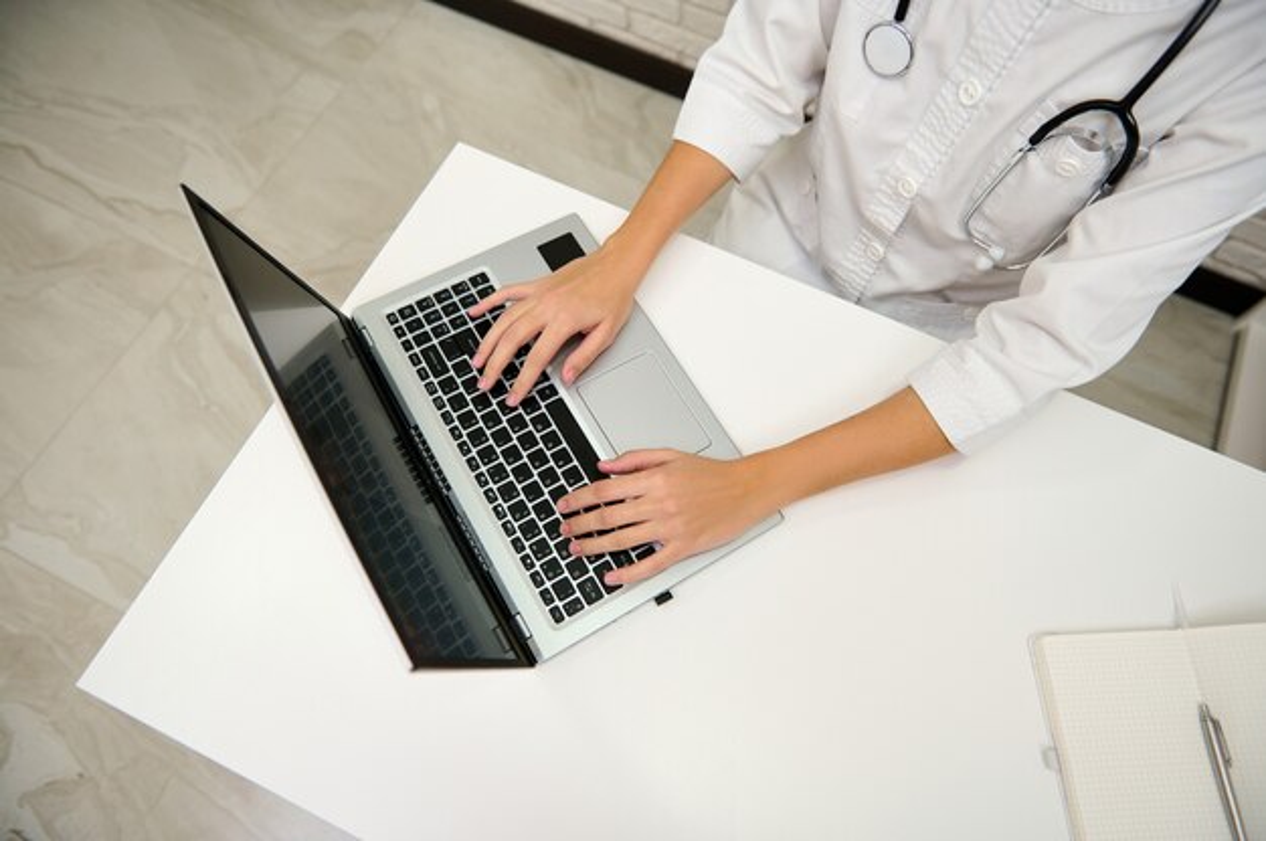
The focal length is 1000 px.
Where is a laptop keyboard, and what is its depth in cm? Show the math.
Location: (508, 443)
Opposite edges: (431, 294), (593, 605)
Apparent span = sqrt((593 - 431)**2 + (605 - 294)**2) = 351 px
Physical span ~ 26.7 cm
Depth = focal length * physical span / apparent span = 1000 * 26.7 / 351 = 76.1 cm
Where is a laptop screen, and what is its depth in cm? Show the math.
Location: (356, 455)
Opposite edges: (187, 189), (474, 662)
Apparent span = sqrt((474 - 187)**2 + (662 - 189)**2) = 553 px
Physical span ~ 37.9 cm
Depth = focal length * physical span / apparent span = 1000 * 37.9 / 553 = 68.5 cm
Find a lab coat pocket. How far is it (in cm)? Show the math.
Location: (1038, 195)
Opposite edges: (983, 245), (1101, 138)
Apparent span = sqrt((1101 - 983)**2 + (245 - 138)**2) = 159 px
Physical span ~ 11.9 cm
Depth = focal length * physical span / apparent span = 1000 * 11.9 / 159 = 74.8 cm
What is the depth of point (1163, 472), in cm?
77.9
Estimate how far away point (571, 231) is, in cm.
84.4
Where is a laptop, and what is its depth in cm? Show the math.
Location: (464, 445)
Opposite edges: (185, 191), (642, 603)
Apparent span = sqrt((642 - 185)**2 + (603 - 191)**2) = 615 px
Physical span ~ 45.4 cm
Depth = focal length * physical span / apparent span = 1000 * 45.4 / 615 = 73.8 cm
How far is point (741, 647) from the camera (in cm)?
73.3
